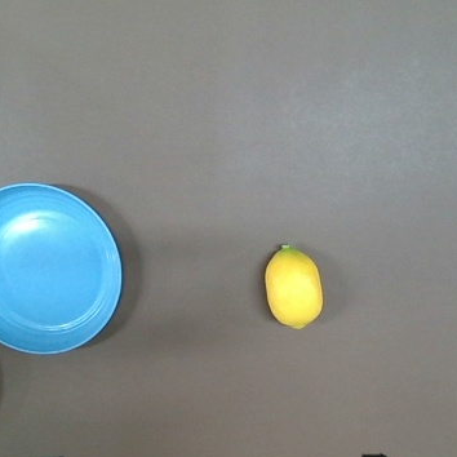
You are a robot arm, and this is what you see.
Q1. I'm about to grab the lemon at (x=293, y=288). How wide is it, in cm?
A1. 6.2 cm.

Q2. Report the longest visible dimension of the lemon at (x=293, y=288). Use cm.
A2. 8.9 cm.

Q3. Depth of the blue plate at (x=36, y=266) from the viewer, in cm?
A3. 58.8 cm.

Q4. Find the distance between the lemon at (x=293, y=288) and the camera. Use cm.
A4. 52.7 cm.

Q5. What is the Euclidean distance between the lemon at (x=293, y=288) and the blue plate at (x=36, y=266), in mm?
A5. 304 mm.

